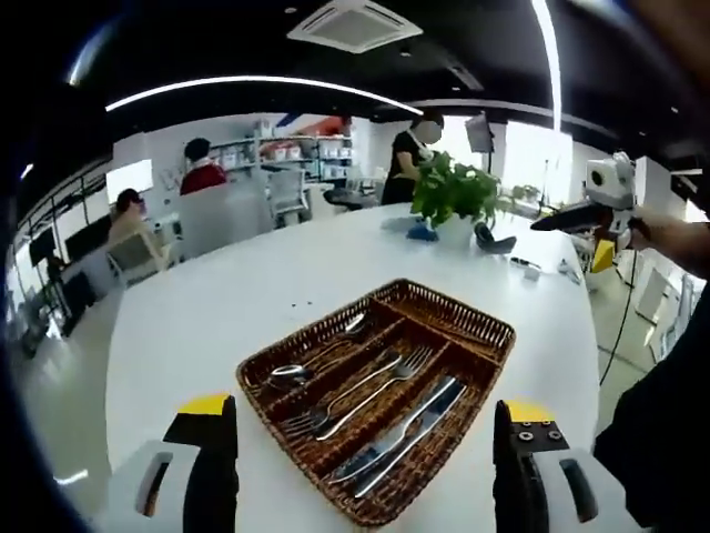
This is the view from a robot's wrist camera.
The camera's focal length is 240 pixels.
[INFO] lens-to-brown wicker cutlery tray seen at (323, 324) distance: 36 centimetres
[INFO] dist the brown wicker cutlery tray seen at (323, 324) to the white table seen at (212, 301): 32 centimetres
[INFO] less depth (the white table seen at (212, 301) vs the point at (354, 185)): the white table seen at (212, 301)
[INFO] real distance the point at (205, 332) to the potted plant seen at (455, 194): 75 centimetres
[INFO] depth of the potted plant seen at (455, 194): 65 centimetres
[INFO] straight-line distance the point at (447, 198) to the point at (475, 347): 50 centimetres
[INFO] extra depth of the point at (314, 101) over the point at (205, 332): 367 centimetres
